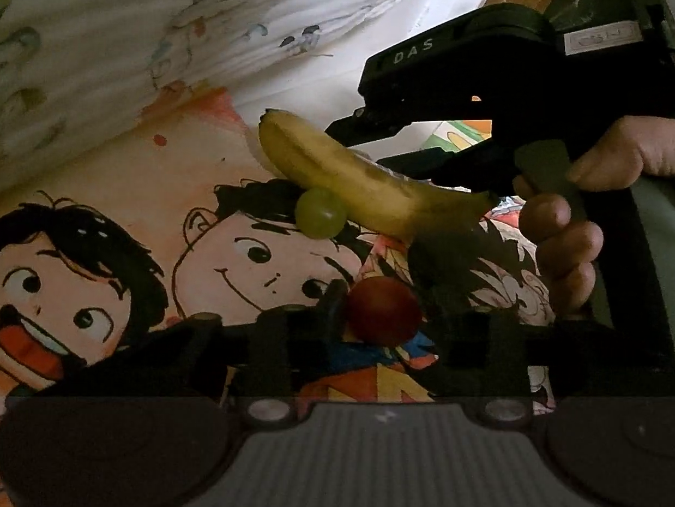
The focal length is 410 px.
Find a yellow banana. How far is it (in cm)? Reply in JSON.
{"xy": [351, 177], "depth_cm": 20.5}
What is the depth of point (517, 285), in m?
0.26
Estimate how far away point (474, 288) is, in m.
0.23
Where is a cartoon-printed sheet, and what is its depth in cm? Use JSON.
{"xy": [111, 253], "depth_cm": 12.5}
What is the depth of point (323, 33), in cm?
24.4
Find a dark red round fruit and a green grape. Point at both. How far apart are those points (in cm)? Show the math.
Dark red round fruit: pixel (384, 310), depth ~ 15.0 cm
Green grape: pixel (321, 212), depth ~ 19.1 cm
Difference across the image ~ 4.7 cm
Depth difference = 19.1 - 15.0 = 4.1 cm
Total distance = sqrt(difference across the image**2 + depth difference**2) = sqrt(4.7**2 + 4.1**2) = 6.2 cm
